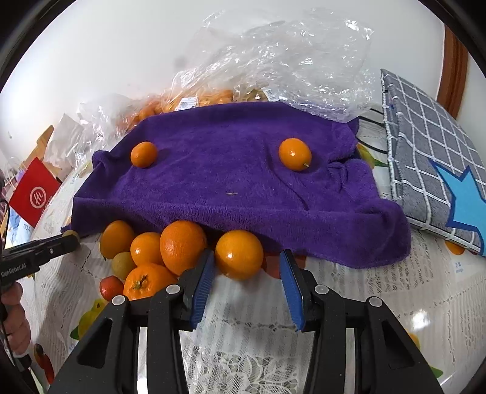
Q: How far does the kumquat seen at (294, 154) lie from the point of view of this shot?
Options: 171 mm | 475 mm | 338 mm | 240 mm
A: 171 mm
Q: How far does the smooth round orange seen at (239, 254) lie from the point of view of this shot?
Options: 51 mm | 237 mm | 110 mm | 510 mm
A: 110 mm
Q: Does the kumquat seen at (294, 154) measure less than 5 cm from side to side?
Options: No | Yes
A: Yes
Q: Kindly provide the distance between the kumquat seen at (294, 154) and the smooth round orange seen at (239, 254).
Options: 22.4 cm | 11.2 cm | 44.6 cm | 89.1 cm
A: 11.2 cm
